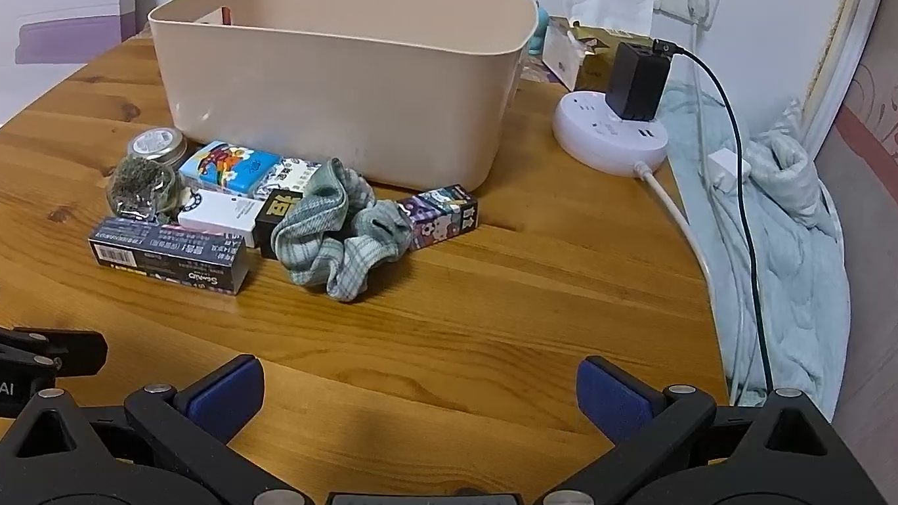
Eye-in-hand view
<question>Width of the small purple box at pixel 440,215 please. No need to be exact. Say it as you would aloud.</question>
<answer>Three centimetres.</answer>
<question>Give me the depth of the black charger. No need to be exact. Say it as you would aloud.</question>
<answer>Thirty-nine centimetres.</answer>
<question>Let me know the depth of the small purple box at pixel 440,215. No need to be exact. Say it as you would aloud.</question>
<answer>Thirty-one centimetres.</answer>
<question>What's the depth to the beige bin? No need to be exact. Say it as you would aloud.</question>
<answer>Thirty centimetres.</answer>
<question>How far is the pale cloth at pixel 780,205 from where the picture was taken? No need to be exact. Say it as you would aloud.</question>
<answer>Fifty-two centimetres.</answer>
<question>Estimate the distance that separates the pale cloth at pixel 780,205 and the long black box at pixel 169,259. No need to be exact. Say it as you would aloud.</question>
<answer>Sixty-six centimetres.</answer>
